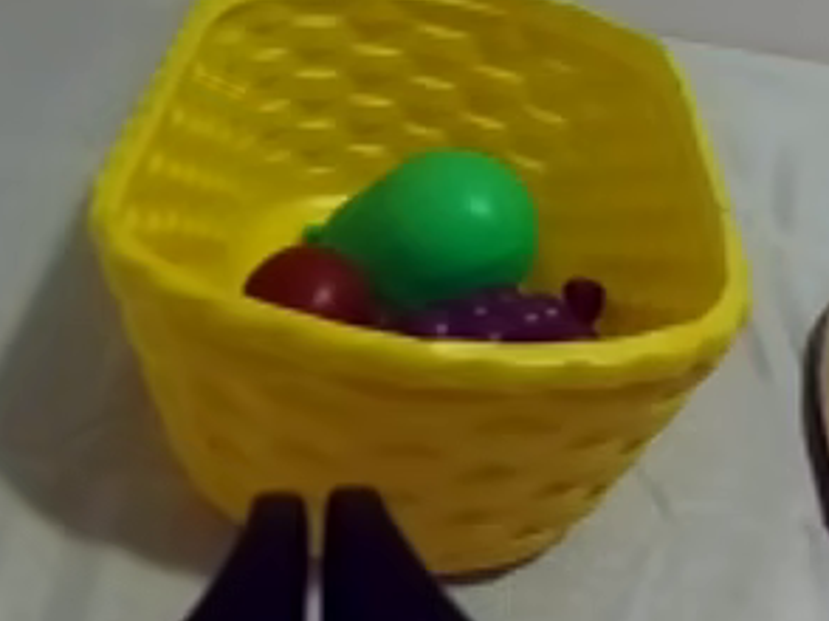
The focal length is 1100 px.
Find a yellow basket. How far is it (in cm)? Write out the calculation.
Location: (472, 453)
Edges: (101, 174), (725, 349)
Size in pixels = sqrt((725 - 101)^2 + (349 - 174)^2) = 648 px
Real size ≈ 18.2 cm
Distance = focal length * real size / size in pixels = 1100 * 18.2 / 648 = 30.9 cm
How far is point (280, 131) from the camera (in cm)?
45.7
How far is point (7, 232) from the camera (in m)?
0.472
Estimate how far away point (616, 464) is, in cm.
30.6
